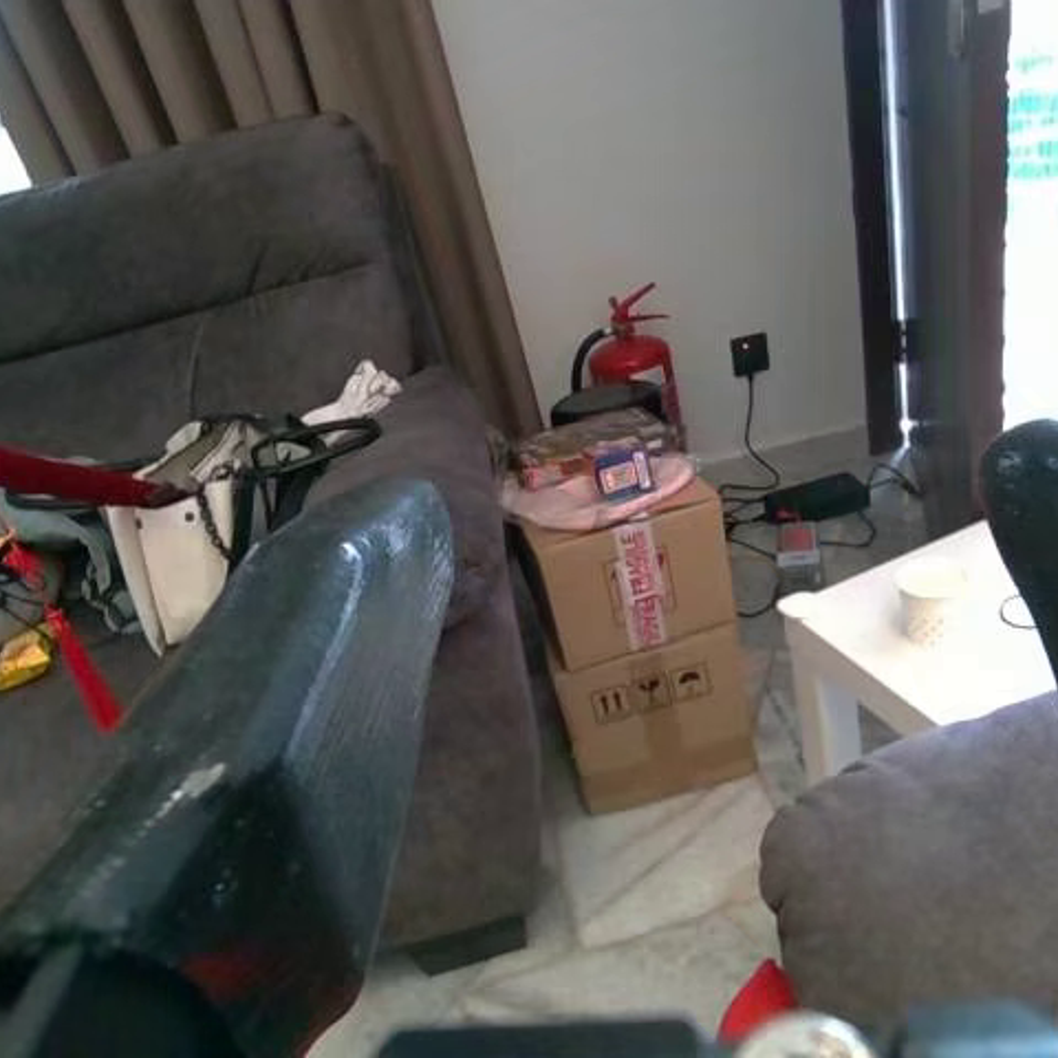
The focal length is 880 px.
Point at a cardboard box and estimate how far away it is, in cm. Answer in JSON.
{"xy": [657, 717], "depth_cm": 114.1}
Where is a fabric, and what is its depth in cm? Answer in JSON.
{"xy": [104, 82], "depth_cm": 132.7}
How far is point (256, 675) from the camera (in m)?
0.061
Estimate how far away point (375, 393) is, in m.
1.173
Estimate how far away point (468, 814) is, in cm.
90.6
